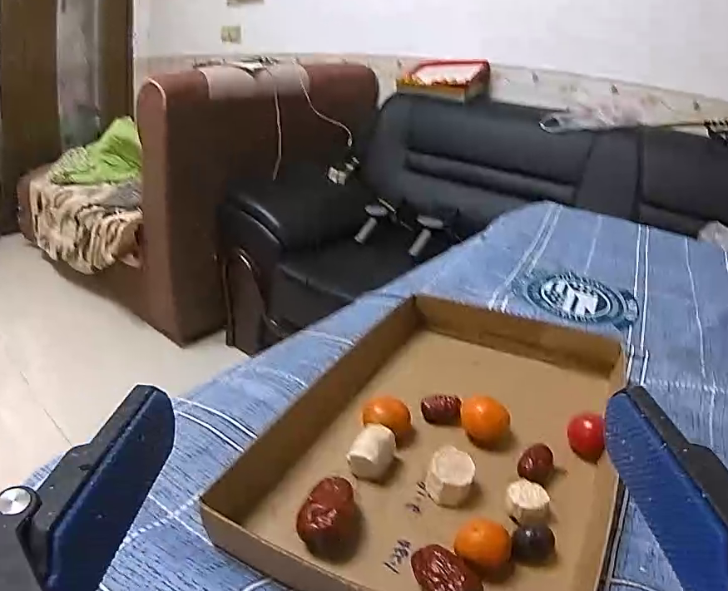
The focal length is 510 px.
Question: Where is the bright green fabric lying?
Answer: On the brown sofa's seat

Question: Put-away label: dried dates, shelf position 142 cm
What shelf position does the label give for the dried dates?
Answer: 142 cm

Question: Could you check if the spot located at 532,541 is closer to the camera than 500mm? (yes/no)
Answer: yes

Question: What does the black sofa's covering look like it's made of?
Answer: It looks like leather or imitation leather.

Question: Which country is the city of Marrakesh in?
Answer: Marrakesh is in Morocco.

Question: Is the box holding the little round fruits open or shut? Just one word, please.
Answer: Open

